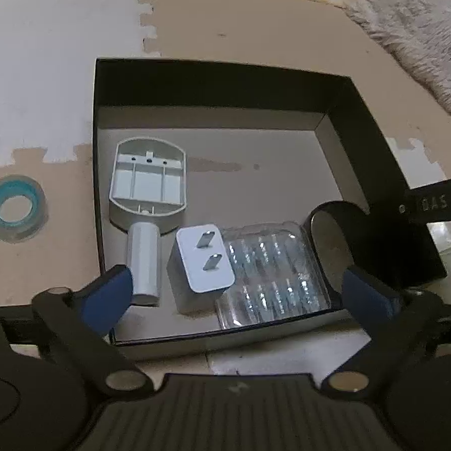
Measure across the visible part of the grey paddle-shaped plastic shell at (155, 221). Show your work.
Actual span: about 4.3 cm
Edges: (112, 221), (181, 221)
Span in pixels = 181 - 112 = 69 px
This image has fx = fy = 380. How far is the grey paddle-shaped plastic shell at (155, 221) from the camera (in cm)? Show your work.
Depth = focal length * actual span / span in pixels = 380 * 4.3 / 69 = 23.7 cm
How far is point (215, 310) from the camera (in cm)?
21.7
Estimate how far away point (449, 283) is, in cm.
28.9
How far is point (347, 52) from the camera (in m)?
0.455
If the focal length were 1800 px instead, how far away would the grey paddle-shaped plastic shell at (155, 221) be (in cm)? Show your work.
Depth = focal length * actual span / span in pixels = 1800 * 4.3 / 69 = 112.2 cm
